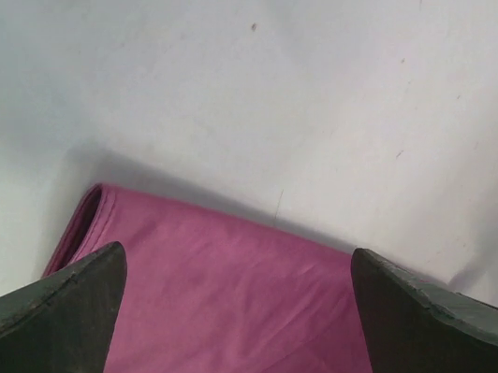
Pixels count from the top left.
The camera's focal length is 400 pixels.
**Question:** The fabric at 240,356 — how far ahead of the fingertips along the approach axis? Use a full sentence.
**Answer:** The forward offset of the fabric at 240,356 from the gripper's fingertips along the tool axis is 0.020 meters.

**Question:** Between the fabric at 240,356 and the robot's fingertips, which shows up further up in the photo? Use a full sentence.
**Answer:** In the photo, the robot's fingertips appear further up.

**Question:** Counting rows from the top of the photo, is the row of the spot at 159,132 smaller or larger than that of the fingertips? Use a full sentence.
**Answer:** The row number is smaller for the spot at 159,132.

